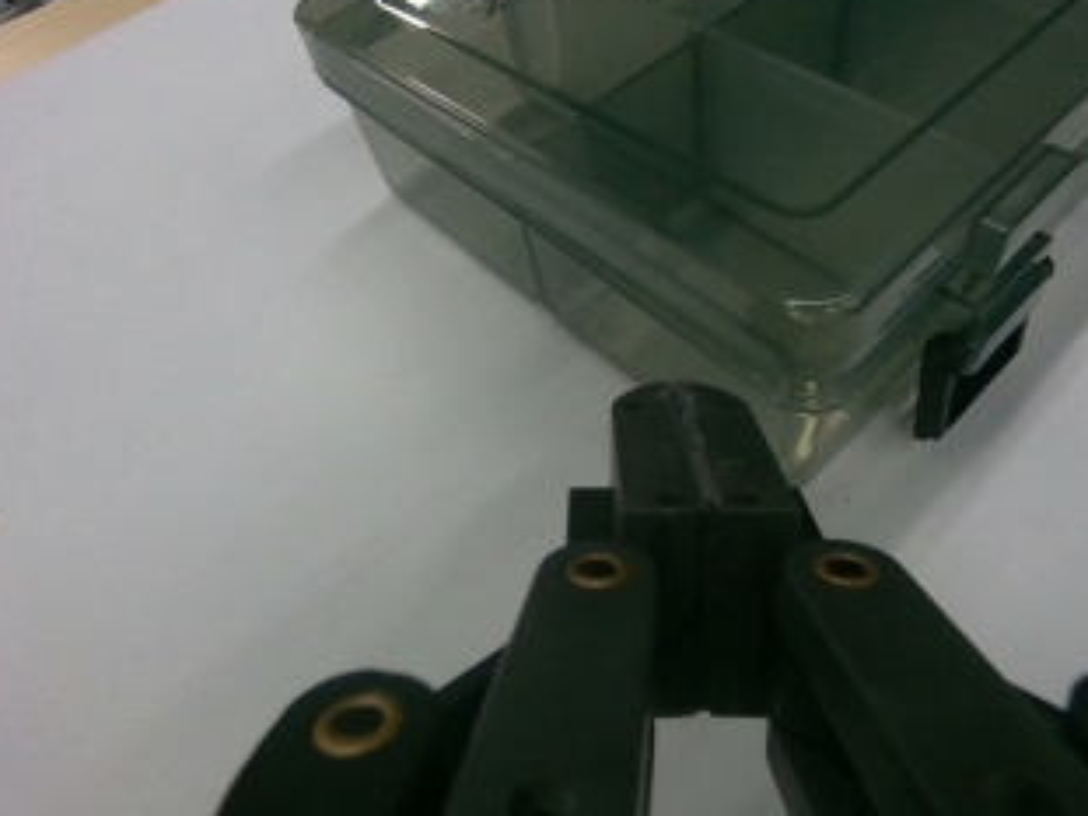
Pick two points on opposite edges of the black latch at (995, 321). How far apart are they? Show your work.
Actual size ≈ 3.1 cm
Endpoints: (917, 409), (1050, 261)
Apparent size = √((1050 − 917)² + (409 − 261)²) = 199 px
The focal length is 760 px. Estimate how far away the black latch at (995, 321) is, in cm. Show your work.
Depth = focal length × actual size ÷ apparent size = 760 × 3.1 ÷ 199 = 11.8 cm
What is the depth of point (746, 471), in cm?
8.2
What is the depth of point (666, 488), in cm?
7.9
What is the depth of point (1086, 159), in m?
0.12
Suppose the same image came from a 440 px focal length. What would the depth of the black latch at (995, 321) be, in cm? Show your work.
Depth = focal length × actual size ÷ apparent size = 440 × 3.1 ÷ 199 = 6.9 cm
